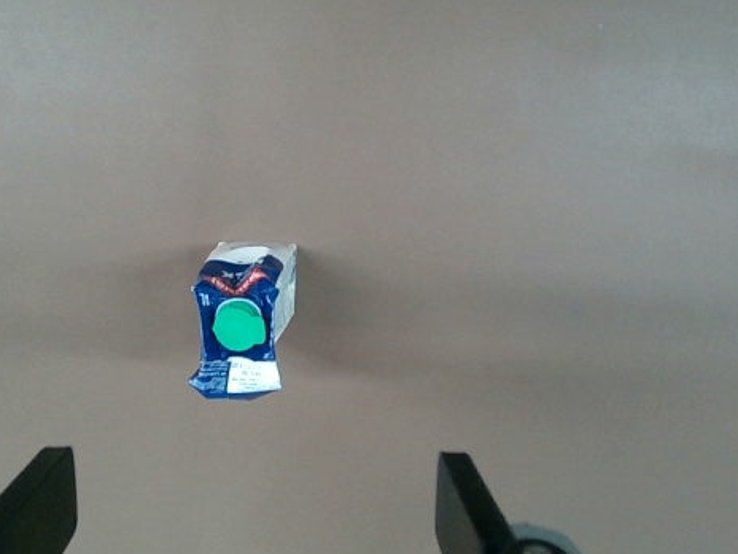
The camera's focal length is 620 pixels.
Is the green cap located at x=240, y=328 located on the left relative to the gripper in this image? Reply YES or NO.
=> YES
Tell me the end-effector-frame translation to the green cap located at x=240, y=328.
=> left: 28 millimeters / down: 26 millimeters / forward: 244 millimeters
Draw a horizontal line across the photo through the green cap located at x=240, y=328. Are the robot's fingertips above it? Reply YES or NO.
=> NO
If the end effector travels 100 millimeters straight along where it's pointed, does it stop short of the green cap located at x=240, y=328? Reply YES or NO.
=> YES
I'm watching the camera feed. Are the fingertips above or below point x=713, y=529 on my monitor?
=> above
